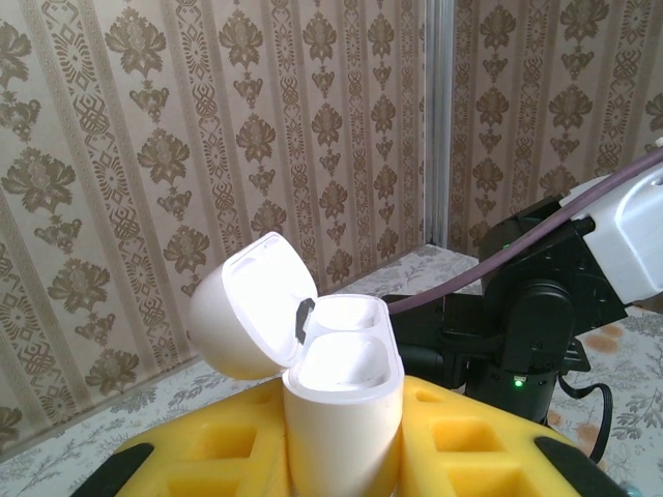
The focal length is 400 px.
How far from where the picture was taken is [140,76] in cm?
49.1

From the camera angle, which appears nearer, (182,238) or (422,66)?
(182,238)

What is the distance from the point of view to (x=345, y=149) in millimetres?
737

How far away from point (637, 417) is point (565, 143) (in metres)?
0.452

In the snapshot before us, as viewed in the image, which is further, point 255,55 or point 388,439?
point 255,55

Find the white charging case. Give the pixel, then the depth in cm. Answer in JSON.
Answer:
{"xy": [352, 446], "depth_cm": 6.4}

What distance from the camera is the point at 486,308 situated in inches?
9.53

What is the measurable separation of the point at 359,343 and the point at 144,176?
52.3 centimetres

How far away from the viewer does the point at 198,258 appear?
60.2 cm

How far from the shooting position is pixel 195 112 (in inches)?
21.46

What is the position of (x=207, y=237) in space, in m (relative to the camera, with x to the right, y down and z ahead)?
(-0.191, -0.017, 0.604)

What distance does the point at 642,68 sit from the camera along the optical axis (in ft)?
1.912

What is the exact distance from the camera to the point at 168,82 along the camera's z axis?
51.3 centimetres

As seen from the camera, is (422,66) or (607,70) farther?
(422,66)

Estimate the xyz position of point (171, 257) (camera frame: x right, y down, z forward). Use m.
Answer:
(-0.234, 0.012, 0.575)

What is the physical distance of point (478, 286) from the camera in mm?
733

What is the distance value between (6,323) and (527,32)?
873 millimetres

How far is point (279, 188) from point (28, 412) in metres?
0.454
